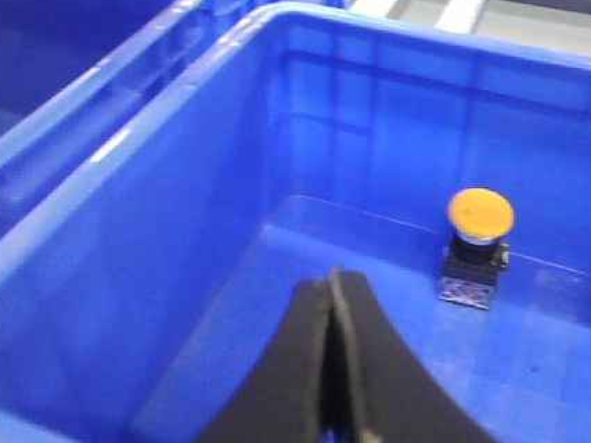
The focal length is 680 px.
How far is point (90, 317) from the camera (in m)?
0.322
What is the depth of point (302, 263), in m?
0.483
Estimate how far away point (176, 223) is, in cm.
38.1
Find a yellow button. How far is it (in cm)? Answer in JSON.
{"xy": [480, 212], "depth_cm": 41.2}
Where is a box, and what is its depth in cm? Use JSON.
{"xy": [312, 148], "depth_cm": 50.5}
